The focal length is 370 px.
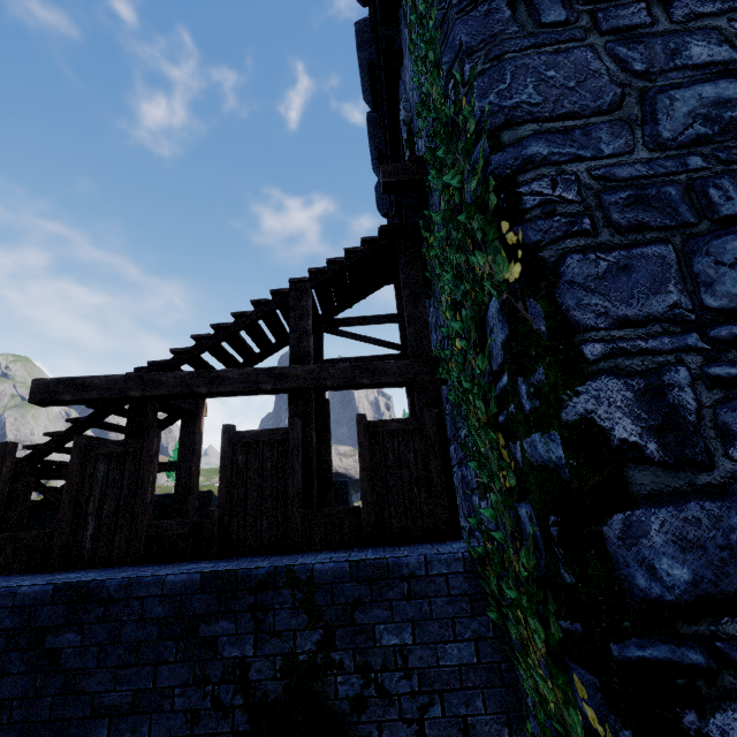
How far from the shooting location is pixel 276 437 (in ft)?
16.8

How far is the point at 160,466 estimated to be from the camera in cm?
708

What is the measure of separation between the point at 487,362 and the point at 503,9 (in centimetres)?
305

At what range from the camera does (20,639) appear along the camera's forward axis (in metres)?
3.59

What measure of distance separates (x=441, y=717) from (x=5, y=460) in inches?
246

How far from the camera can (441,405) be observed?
5773 millimetres

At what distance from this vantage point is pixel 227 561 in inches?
172

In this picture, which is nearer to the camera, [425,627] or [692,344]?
[692,344]

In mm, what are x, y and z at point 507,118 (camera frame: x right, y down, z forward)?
(1066, -1924, 2830)

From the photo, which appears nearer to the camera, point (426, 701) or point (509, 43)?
point (509, 43)

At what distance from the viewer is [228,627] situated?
3570mm

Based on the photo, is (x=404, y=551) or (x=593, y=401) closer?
(x=593, y=401)

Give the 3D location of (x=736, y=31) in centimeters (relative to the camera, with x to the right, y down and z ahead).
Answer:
(277, -253, 277)

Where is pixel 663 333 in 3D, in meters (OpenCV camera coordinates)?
(1.69, -0.20, 2.11)

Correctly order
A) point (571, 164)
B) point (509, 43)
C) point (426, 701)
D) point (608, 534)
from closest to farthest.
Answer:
1. point (608, 534)
2. point (571, 164)
3. point (509, 43)
4. point (426, 701)

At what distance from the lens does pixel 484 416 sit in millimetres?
3299

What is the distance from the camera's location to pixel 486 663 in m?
3.41

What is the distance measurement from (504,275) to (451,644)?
3.37m

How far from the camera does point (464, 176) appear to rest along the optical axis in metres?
3.24

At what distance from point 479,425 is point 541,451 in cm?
126

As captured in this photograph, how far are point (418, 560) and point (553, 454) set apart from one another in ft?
7.23

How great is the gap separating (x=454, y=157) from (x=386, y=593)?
418 cm

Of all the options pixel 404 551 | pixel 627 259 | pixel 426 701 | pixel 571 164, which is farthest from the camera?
pixel 404 551
